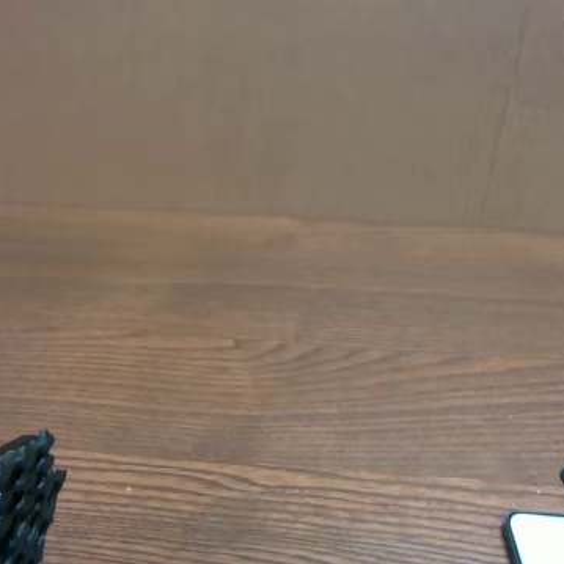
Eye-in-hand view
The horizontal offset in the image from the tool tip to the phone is 1.6 in right.
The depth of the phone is 3.3 in.
